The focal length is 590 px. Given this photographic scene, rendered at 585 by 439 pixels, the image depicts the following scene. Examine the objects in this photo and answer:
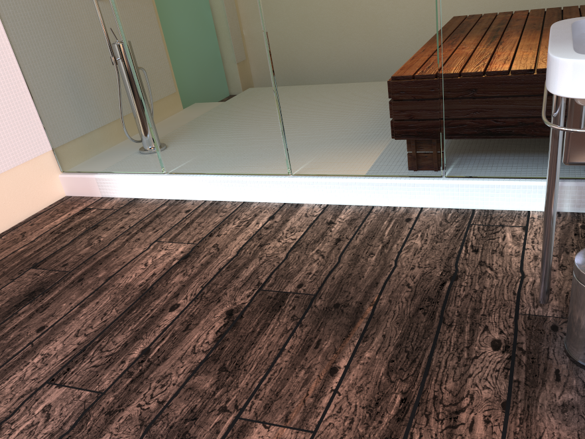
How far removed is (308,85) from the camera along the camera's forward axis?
2.45m

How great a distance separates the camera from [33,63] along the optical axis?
2920mm

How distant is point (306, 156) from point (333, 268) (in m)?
0.67

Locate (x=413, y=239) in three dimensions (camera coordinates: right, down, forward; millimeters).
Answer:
(465, 75, 2246)

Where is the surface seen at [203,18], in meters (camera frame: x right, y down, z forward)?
(-0.37, -0.84, 2.48)

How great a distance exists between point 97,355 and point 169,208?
3.78 feet

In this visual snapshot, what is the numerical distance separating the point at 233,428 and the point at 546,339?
886 mm

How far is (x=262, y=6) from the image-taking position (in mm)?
2368

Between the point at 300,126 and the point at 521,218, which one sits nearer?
the point at 521,218

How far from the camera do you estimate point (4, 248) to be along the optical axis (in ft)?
8.88

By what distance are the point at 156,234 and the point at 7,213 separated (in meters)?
0.86

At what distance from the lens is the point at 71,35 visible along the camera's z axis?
2.76m

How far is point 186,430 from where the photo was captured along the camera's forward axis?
1.49m

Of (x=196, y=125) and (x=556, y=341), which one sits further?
(x=196, y=125)

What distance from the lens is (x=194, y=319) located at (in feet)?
6.38

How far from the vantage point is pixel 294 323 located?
6.05 ft

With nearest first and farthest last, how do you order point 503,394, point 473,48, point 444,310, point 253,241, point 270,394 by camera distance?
point 503,394, point 270,394, point 444,310, point 473,48, point 253,241

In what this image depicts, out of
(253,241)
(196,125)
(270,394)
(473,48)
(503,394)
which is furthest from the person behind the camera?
(196,125)

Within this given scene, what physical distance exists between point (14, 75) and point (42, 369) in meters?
1.73

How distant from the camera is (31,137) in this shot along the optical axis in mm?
3036

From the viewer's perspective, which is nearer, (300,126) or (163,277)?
(163,277)

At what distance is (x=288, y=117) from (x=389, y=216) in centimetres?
61

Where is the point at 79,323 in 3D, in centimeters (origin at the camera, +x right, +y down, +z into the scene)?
(-73, 36, 202)
